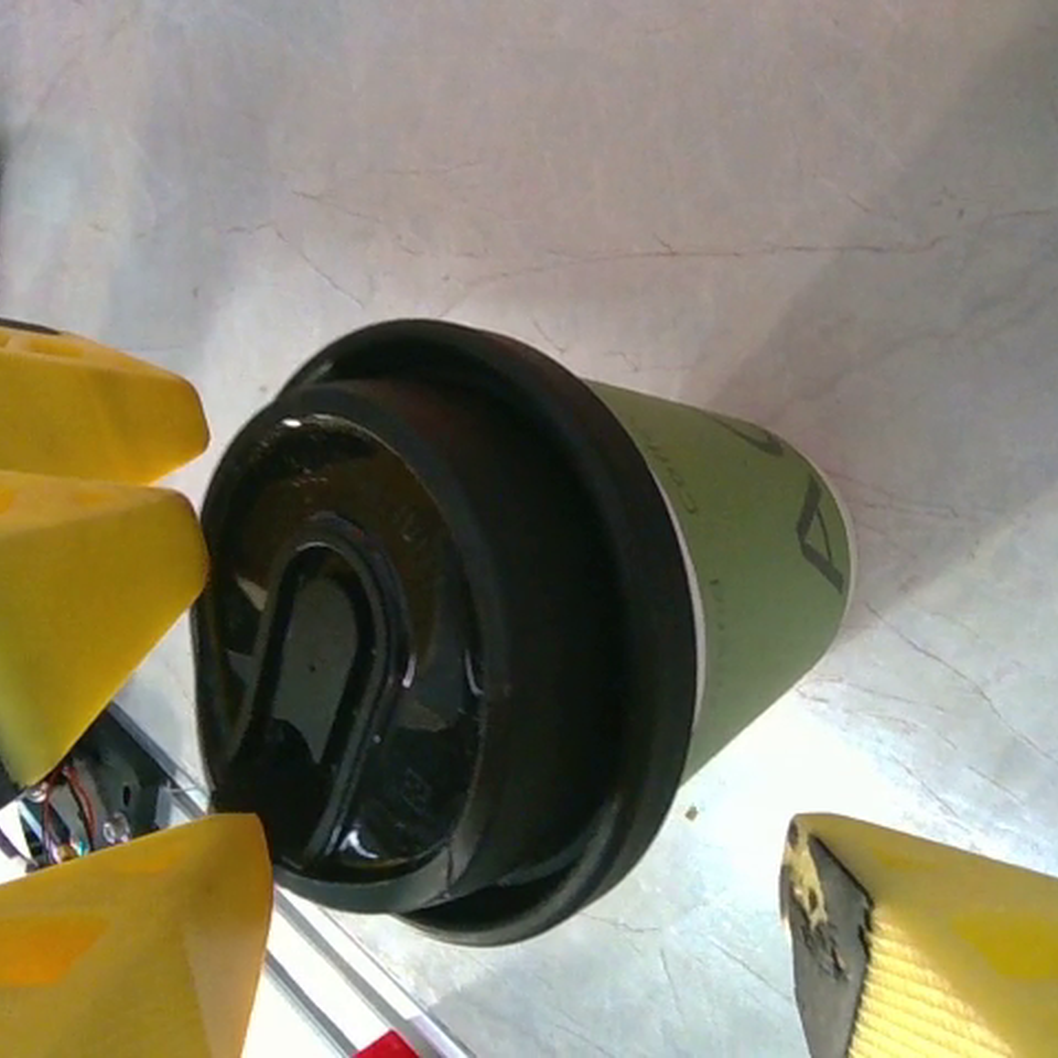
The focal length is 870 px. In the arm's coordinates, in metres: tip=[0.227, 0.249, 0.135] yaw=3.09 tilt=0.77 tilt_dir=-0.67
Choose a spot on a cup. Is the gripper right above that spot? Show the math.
Cup: at (741, 549)
Spot straight below the gripper: (583, 826)
Offset right in the image ≈ 0.002 m
Offset up in the image ≈ 0.030 m
Image right, in the arm's axes = (cos(yaw), sin(yaw)) = (cos(3.09), sin(3.09)) = (-0.999, 0.052)
Image up, in the arm's axes = (-sin(yaw), cos(yaw)) = (-0.052, -0.999)
Move = offset right × image right + offset up × image up = 0.002 × (-0.999, 0.052) + 0.030 × (-0.052, -0.999) = (-0.004, -0.030) m
New position = tip + move = (0.227, 0.249) + (-0.004, -0.030) = (0.223, 0.219) m
Length of the move = √((-0.004)² + (-0.030)²) = 0.030 m
Lined up (within 0.02 m)? 0.030 ≥ 0.02, so no
